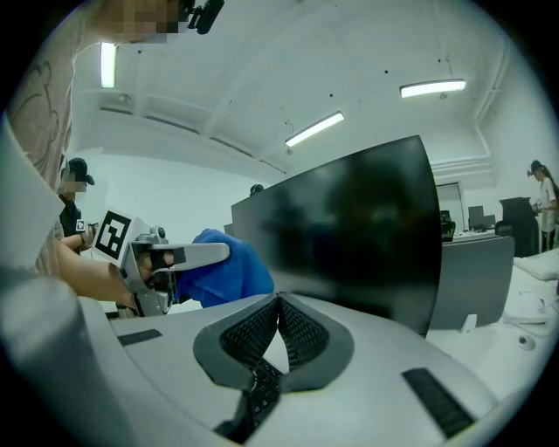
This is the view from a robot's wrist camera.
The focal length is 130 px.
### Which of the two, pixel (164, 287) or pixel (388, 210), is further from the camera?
Pixel (388, 210)

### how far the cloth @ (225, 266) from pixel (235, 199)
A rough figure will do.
Approximately 104 inches

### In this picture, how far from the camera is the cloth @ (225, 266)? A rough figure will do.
Approximately 7 inches

